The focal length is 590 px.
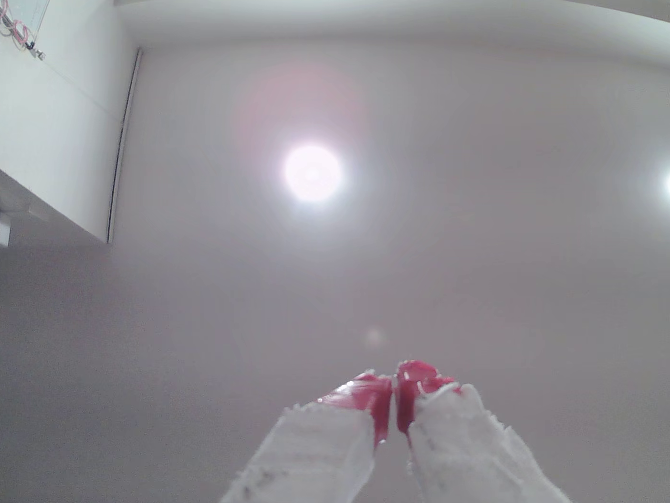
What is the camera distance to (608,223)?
3.030ft

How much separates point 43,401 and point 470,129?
2.966ft

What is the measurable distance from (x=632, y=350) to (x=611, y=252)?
0.173 meters

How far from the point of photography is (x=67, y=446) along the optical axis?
90.1 centimetres

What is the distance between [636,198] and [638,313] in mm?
207

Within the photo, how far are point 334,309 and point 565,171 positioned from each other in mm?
460

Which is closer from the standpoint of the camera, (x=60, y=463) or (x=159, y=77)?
(x=60, y=463)

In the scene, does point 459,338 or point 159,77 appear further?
point 159,77

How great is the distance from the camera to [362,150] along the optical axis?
0.970 m

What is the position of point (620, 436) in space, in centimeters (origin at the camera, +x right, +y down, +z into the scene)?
(48.3, 31.4, 84.9)

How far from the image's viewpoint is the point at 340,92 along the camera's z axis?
3.253ft

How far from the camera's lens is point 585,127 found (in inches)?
37.74

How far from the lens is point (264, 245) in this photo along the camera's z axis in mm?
948

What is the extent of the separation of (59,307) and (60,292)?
0.029 meters

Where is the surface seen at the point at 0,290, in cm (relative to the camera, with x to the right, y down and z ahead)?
(-64.2, 7.1, 95.5)

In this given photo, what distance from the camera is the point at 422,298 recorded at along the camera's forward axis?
0.920 metres

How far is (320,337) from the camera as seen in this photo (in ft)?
3.010

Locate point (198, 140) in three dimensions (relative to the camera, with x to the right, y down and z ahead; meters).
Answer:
(-0.236, -0.194, 0.986)

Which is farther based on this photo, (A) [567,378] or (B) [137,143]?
(B) [137,143]

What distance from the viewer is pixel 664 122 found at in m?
0.953

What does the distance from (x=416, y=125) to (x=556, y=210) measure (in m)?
0.277
